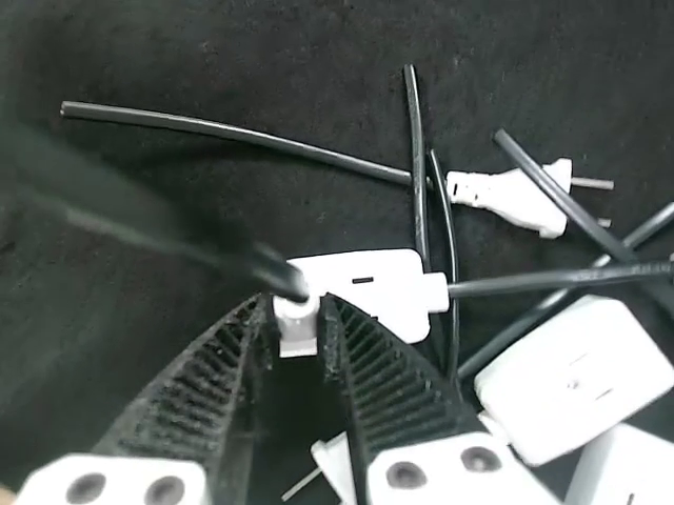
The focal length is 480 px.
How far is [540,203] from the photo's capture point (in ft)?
0.50

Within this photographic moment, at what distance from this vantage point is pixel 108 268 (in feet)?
0.55

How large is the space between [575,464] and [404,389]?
0.09 metres

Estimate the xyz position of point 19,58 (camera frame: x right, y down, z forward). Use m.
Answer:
(-0.118, -0.071, 0.181)

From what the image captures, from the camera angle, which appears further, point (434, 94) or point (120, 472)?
point (434, 94)

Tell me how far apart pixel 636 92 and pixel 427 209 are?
8.4 cm

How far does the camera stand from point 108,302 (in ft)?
0.55

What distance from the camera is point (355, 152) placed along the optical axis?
6.67 inches

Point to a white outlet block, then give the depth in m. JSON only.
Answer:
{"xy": [363, 289], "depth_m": 0.142}

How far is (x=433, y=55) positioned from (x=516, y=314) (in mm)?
96

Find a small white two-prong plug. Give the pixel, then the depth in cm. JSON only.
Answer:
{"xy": [297, 331], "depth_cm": 13.3}

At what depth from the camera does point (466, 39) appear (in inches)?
6.80

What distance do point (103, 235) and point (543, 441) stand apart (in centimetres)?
15.7

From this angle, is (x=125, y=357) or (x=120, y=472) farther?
(x=125, y=357)

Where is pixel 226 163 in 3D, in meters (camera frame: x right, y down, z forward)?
(-0.037, -0.029, 0.171)

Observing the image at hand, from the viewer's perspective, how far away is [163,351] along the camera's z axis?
0.538ft

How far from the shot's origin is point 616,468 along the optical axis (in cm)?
13.6

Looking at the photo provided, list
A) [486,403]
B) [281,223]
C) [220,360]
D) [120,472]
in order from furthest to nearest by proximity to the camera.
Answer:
[281,223] → [486,403] → [220,360] → [120,472]

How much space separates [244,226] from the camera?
168 millimetres
